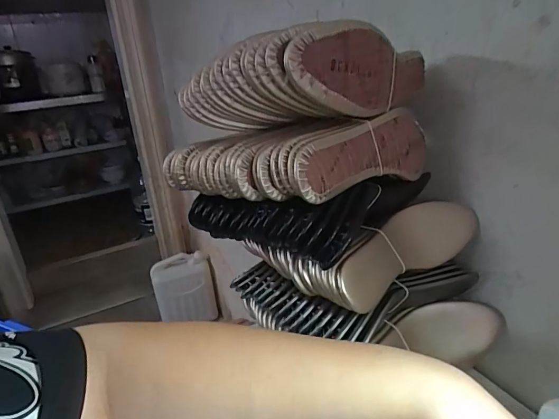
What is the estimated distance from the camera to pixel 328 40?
1.029 feet

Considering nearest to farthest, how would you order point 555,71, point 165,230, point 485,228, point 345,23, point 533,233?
point 345,23 < point 555,71 < point 533,233 < point 485,228 < point 165,230

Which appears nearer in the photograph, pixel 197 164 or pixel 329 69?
pixel 329 69

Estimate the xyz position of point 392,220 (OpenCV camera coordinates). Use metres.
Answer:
(0.146, 0.015, 0.497)

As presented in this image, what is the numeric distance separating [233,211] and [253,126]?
0.316ft

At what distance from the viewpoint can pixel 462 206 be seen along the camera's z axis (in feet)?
1.573

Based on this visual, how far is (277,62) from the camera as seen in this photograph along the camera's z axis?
0.322 m

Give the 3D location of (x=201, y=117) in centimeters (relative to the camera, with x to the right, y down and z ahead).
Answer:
(-8.5, -10.1, 42.3)

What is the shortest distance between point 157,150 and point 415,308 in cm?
166.1

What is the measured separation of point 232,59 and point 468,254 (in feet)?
1.217

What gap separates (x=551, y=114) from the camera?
1.260ft

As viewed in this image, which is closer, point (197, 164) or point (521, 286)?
point (197, 164)

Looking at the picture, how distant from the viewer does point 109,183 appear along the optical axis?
2.622 m

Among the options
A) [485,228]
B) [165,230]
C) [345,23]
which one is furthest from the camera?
[165,230]

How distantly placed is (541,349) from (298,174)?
0.365 metres

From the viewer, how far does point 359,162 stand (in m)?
0.363

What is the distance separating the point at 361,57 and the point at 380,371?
250 millimetres

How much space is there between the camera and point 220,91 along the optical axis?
0.376 metres

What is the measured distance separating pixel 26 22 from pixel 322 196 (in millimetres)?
2593

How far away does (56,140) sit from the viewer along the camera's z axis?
7.726 ft

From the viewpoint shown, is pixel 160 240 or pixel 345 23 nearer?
pixel 345 23

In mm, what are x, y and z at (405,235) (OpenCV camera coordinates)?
(167, 34, 512)

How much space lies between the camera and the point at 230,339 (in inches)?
10.34
